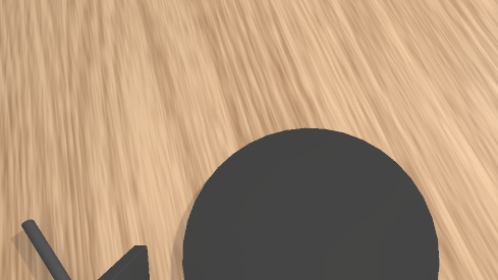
Estimate the left/right move needed to align the gripper with the coaster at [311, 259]. In m, please.
Answer: 0.004 metres left
What horizontal-and-vertical displacement aligns the gripper with the surface at [17, 158]?
[1] 0.134 metres right / 0.025 metres up
[2] 0.134 metres right / 0.025 metres down
[3] 0.134 metres left / 0.025 metres up
[4] 0.134 metres left / 0.025 metres down
Answer: 3
side-to-side offset of the surface at [289, 256] from fingertips
In m, please.
Answer: 0.012 metres left
distance from camera to the coaster?
[1] 0.124 metres
[2] 0.057 metres
Answer: 1
How far must the jaws travel forward to reach the level of the surface at [17, 158]?
[1] 0.090 metres
[2] 0.055 metres
[3] 0.148 metres
[4] 0.244 metres
Answer: 2
How far is the surface at [289, 256] from me, looking through this camera?
[1] 0.216 metres
[2] 0.373 metres
[3] 0.125 metres
Answer: 3
